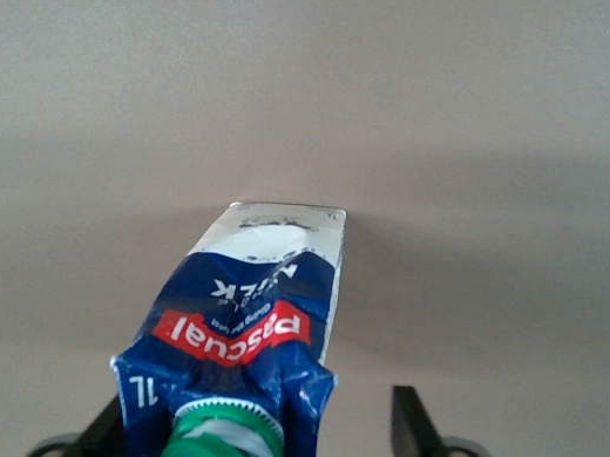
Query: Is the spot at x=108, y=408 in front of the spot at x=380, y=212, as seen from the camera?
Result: Yes.
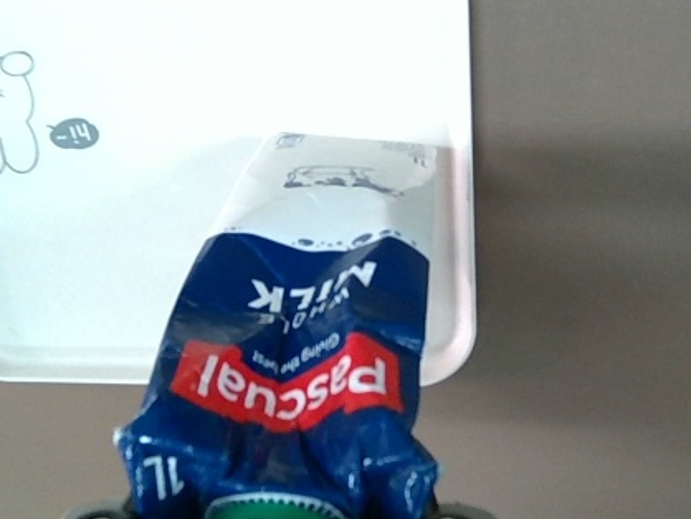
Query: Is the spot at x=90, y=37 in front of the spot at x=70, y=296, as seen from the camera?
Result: Yes.
